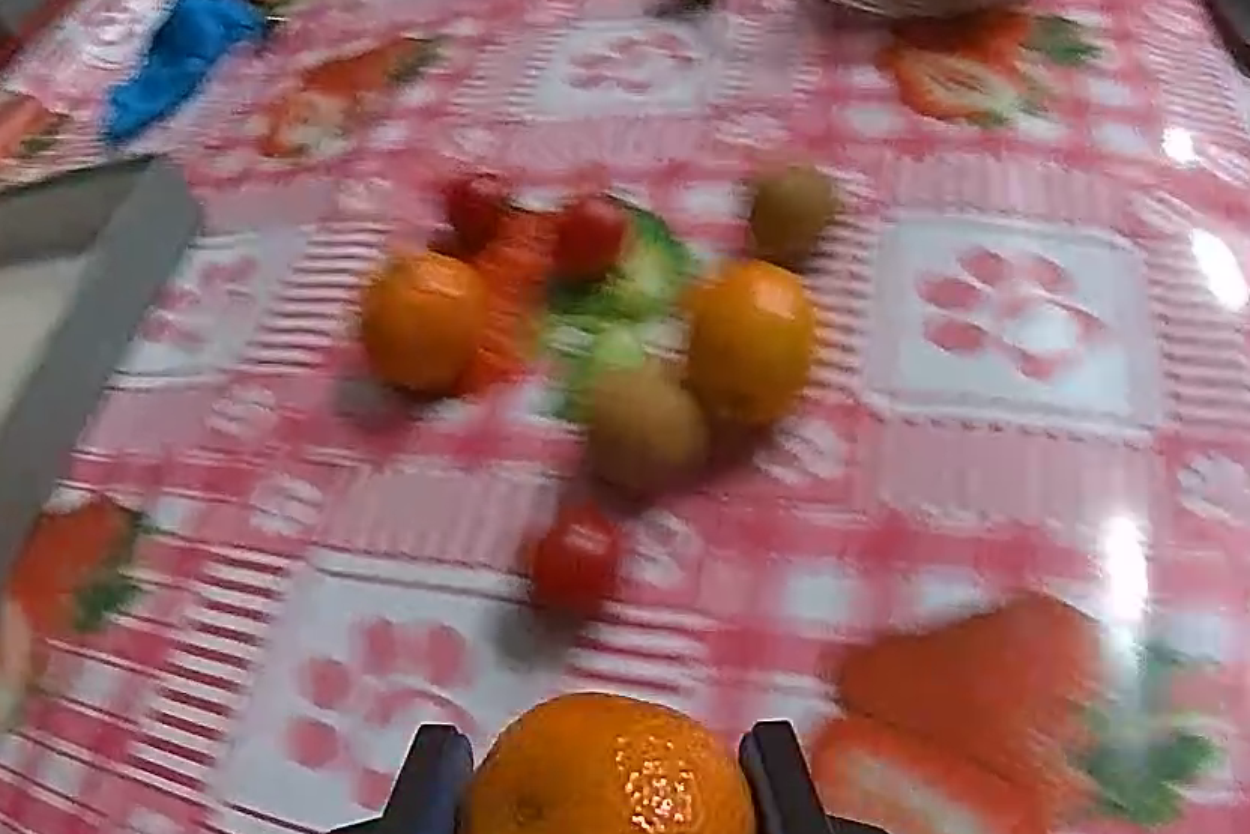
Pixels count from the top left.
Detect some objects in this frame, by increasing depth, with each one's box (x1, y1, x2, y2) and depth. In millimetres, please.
1. red cherry tomato: [523, 502, 622, 619], 179 mm
2. brown kiwi fruit: [747, 164, 840, 269], 217 mm
3. red cherry tomato: [554, 194, 628, 283], 234 mm
4. red cherry tomato: [443, 171, 511, 254], 256 mm

